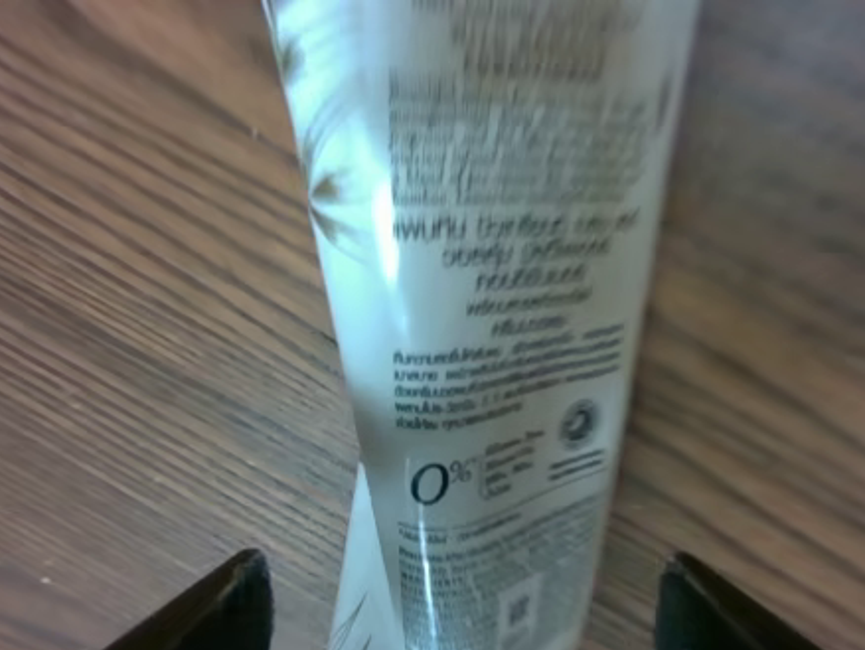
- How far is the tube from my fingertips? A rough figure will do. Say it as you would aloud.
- seven centimetres
